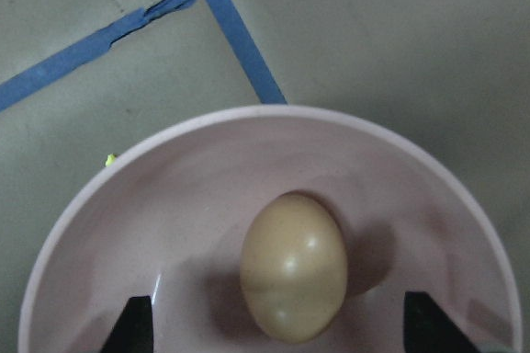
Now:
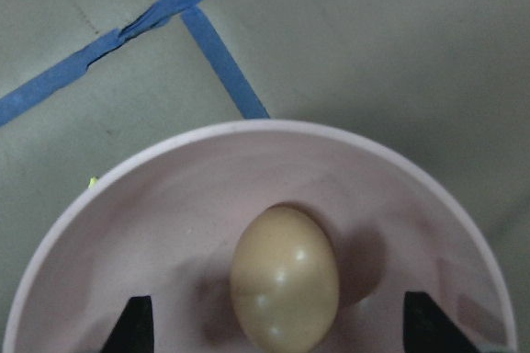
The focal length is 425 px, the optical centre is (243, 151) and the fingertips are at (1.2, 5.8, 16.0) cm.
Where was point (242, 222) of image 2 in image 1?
[254, 206]
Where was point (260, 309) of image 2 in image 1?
[268, 293]
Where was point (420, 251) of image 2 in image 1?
[431, 245]
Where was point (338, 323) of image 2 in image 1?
[344, 311]
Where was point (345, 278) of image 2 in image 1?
[353, 268]
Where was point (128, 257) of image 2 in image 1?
[141, 235]
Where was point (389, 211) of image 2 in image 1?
[403, 204]
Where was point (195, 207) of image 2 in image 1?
[209, 189]
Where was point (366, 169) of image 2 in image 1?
[382, 160]
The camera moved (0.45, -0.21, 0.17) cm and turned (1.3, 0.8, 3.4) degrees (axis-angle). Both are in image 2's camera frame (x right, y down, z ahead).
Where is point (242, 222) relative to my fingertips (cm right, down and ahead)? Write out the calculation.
Match in image 1: (254, 206)
Lens distortion: small
Without the rotation = (254, 206) rotated by (-1.3, -0.8, -3.4) degrees = (252, 215)
Parallax in x = 252 - 242 = 10 px
Pixels from centre = 252 - 243 = 9 px
Depth = (focal length * move right - pixels from centre * move ahead) / parallax = (425 * 0.45 - 9 * 0.17) / 10 = (191.25 - 1.53) / 10 = 189.72 / 10 = 19.0 cm
Right of the camera = (x - centre x) * depth / focal length = (242 - 243) * 19.0 / 425 = 0.0 cm
Down from the camera = (y - centre y) * depth / focal length = (222 - 151) * 19.0 / 425 = 3.2 cm
From the fingertips = (right, down, depth) - fingertips = (0.0, 3.2, 19.0) - (1.2, 5.8, 16.0) = (-1.2, -2.6, 3.0) cm
Between the fingers? no
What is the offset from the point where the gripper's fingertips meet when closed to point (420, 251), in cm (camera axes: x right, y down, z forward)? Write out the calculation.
Match in image 1: (431, 245)
Lens distortion: small
Without the rotation = (431, 245) rotated by (-1.3, -0.8, -3.4) degrees = (430, 243)
Parallax in x = 430 - 420 = 10 px
Pixels from centre = 430 - 243 = 187 px
Depth = (focal length * move right - pixels from centre * move ahead) / parallax = (425 * 0.45 - 187 * 0.17) / 10 = (191.25 - 31.79) / 10 = 159.46 / 10 = 15.9 cm
Right of the camera = (x - centre x) * depth / focal length = (420 - 243) * 15.9 / 425 = 6.6 cm
Down from the camera = (y - centre y) * depth / focal length = (251 - 151) * 15.9 / 425 = 3.7 cm
From the fingertips = (right, down, depth) - fingertips = (6.6, 3.7, 15.9) - (1.2, 5.8, 16.0) = (5.4, -2.1, -0.1) cm
Between the fingers? no
